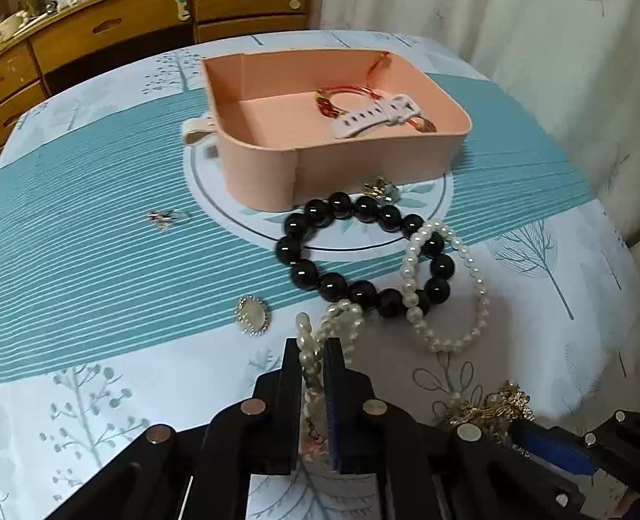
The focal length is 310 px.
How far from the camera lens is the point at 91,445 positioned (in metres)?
0.099

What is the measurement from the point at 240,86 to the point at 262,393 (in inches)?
9.12

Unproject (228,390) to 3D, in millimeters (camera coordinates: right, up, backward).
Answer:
(-42, -61, -128)

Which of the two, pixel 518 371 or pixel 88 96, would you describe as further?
pixel 88 96

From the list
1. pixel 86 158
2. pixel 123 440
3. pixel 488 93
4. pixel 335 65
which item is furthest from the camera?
pixel 488 93

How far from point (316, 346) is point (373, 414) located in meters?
0.056

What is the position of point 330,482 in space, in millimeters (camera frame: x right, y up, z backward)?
(6, -101, -113)

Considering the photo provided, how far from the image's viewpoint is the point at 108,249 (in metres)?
0.153

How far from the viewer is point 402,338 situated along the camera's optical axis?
0.151m

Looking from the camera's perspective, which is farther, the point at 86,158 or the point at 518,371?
the point at 86,158

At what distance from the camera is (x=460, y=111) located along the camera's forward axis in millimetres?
192

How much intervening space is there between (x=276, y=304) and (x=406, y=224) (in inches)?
3.44

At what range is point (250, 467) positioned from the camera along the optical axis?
0.062 m

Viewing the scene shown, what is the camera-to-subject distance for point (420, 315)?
0.465 ft

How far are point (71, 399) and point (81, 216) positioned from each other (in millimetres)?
122

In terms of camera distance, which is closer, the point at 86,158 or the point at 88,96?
the point at 86,158

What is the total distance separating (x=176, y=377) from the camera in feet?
0.416

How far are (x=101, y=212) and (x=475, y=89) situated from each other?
434mm

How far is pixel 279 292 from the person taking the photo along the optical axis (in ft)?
0.510

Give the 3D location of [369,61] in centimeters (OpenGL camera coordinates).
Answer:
(4.7, 18.2, -23.5)

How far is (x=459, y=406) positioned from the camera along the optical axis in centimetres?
13.4

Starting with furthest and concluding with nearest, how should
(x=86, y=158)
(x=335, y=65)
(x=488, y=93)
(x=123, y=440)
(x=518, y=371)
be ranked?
(x=488, y=93) > (x=335, y=65) > (x=86, y=158) > (x=518, y=371) > (x=123, y=440)

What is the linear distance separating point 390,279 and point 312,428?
0.292 feet
